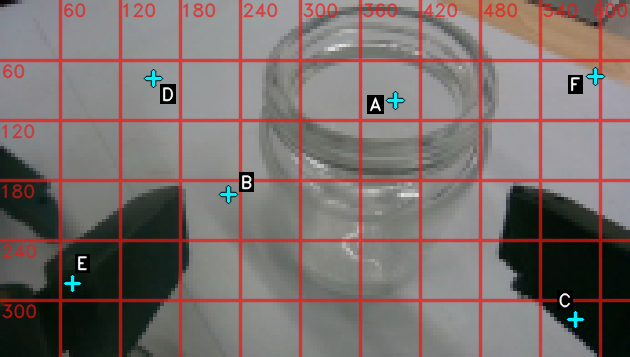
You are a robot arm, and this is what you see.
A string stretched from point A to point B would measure 13 cm.
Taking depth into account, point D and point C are 28 cm apart.
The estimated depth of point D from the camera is 25 cm.
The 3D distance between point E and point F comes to 30 cm.
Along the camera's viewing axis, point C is 7 cm out.
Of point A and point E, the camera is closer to point E.
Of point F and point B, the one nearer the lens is point B.
